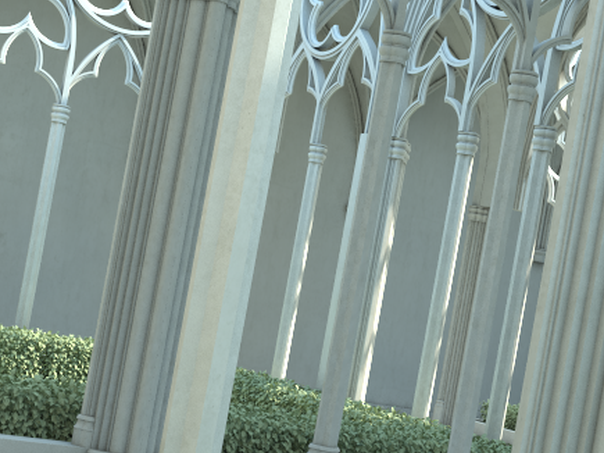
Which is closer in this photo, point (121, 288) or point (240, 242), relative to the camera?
point (240, 242)

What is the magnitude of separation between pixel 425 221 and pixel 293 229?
3.06 m

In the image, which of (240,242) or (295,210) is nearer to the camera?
(240,242)

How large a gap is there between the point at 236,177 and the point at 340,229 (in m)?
20.3

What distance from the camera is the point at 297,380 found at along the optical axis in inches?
939

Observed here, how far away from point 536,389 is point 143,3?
58.1 ft

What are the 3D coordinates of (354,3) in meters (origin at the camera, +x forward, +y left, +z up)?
(22.38, -0.94, 3.99)

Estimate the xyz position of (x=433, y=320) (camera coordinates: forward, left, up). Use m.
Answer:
(13.54, -1.44, -1.03)

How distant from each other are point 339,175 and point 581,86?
19529mm

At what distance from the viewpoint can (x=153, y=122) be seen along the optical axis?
8.68 meters

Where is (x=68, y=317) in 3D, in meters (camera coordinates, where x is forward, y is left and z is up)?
(21.57, 4.13, -1.61)

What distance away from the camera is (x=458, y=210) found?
13611 millimetres

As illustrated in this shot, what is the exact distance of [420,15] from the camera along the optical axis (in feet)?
48.8

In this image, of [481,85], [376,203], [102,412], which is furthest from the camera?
[481,85]

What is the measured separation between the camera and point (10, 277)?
21.0m

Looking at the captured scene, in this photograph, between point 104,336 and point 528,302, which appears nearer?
point 104,336

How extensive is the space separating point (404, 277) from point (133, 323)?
16.8 metres

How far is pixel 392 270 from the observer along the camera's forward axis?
24841mm

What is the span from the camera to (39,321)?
69.9ft

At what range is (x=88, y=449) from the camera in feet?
27.9

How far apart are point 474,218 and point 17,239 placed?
25.6ft

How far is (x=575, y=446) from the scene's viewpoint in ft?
14.9

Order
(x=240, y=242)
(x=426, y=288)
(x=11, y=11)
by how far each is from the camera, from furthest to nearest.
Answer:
1. (x=426, y=288)
2. (x=11, y=11)
3. (x=240, y=242)
